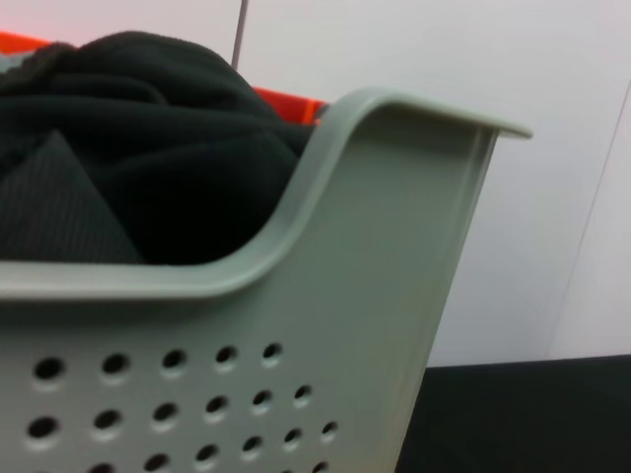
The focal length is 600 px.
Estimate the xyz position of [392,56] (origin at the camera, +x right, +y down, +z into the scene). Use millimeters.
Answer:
(56, -122, 403)

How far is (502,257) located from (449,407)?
0.437 feet

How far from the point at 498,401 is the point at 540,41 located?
285mm

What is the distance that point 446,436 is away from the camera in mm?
436

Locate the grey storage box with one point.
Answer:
[297,374]

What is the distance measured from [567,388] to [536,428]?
0.090 meters

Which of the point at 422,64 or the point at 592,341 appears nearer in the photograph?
the point at 422,64

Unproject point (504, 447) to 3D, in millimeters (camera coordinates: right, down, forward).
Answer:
(142, 152, 441)

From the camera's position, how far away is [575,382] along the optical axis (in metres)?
0.557

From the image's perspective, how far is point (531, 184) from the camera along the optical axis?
0.497m

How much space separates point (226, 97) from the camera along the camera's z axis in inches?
8.21

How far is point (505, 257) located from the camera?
510 mm

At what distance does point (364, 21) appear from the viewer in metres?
0.386

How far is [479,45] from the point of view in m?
0.432

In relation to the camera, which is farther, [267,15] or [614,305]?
[614,305]

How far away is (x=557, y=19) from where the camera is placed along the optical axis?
0.454m

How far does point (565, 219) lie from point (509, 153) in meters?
0.097
